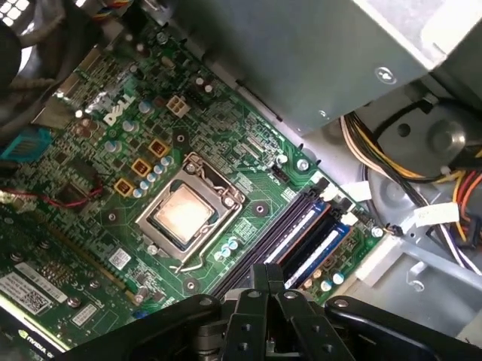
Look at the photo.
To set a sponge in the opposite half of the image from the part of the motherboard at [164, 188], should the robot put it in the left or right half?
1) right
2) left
1)
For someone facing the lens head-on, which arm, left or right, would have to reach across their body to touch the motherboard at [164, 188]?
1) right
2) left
2)
